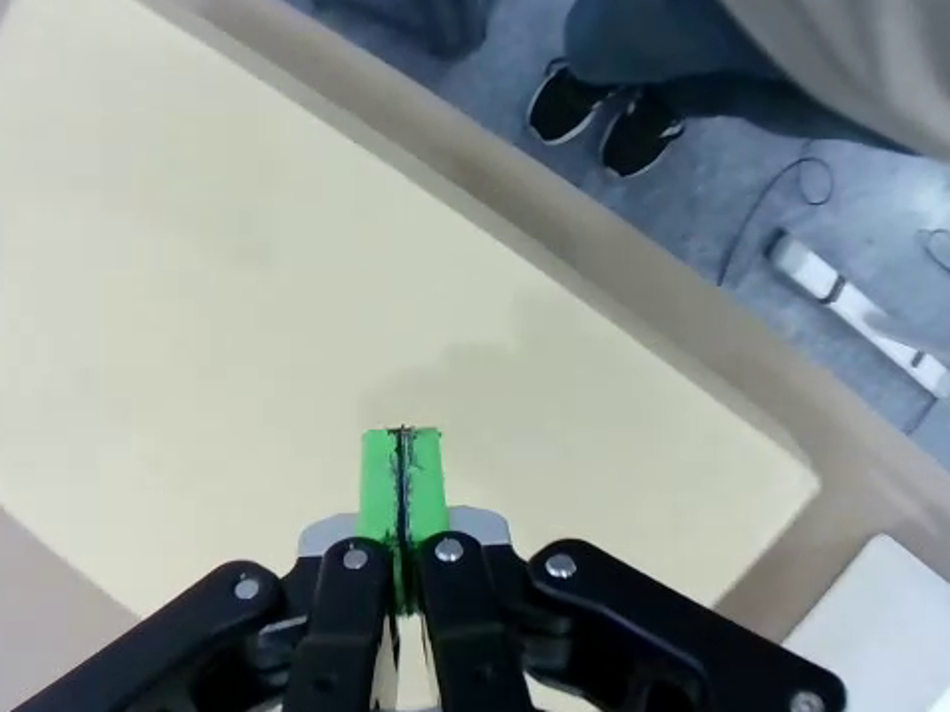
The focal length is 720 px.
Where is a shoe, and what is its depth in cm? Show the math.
Pixel: (640, 132)
Opposite edges: (619, 117), (658, 157)
Span in the image = √((658 − 619)² + (157 − 117)²) = 56 px
Actual span ≈ 9.5 cm
Distance = focal length × actual span / span in the image = 720 × 9.5 / 56 = 122.1 cm
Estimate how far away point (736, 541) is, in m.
0.23
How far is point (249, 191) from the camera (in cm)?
22.7
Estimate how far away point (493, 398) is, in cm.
23.0
